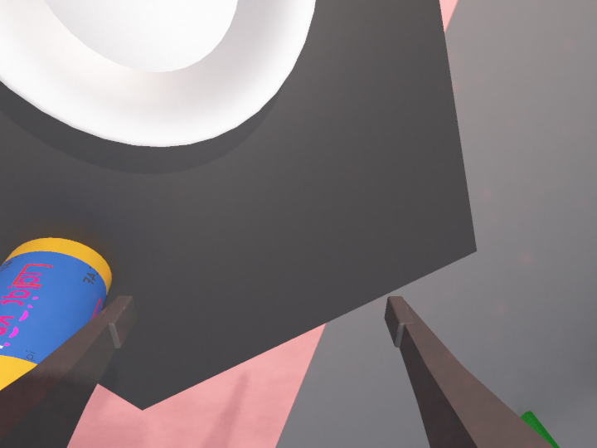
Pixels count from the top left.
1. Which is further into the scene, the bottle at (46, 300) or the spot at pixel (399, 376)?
The spot at pixel (399, 376)
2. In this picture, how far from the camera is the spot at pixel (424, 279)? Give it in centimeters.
~145.3 cm
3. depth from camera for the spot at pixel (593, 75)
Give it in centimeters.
~109.0 cm
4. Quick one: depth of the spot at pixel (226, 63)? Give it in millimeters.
~184 mm
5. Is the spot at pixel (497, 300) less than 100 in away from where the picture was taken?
Yes
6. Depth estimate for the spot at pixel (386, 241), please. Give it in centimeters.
~29.0 cm
